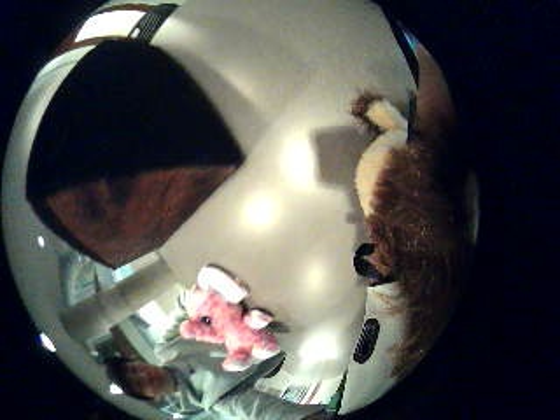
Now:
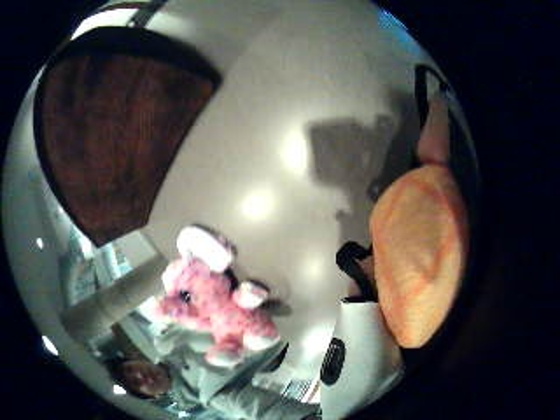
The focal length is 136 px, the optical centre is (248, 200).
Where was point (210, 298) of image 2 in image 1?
[227, 322]
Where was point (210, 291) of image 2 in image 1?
[227, 317]
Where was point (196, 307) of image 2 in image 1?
[215, 328]
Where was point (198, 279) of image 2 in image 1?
[217, 308]
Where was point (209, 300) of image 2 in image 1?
[225, 323]
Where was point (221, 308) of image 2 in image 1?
[235, 329]
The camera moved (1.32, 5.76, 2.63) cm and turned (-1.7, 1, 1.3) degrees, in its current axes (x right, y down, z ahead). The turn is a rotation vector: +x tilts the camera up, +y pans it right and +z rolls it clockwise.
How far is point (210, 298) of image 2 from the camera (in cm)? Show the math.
In image 1: (227, 322)
Lens distortion: too large to triangulate
Estimated depth ≈ 11.8 cm
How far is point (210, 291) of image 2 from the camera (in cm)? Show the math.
In image 1: (227, 317)
Lens distortion: too large to triangulate
Estimated depth ≈ 12.1 cm
